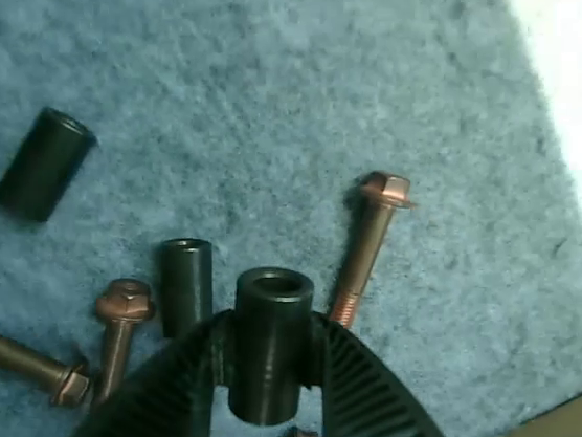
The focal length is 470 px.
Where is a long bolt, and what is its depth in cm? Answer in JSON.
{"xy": [365, 246], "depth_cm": 17.1}
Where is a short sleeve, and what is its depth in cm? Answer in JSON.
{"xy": [184, 284], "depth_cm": 16.2}
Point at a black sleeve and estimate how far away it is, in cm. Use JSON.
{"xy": [272, 372], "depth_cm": 11.3}
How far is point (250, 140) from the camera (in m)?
0.167
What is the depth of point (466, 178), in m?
0.179
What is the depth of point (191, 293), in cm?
16.3
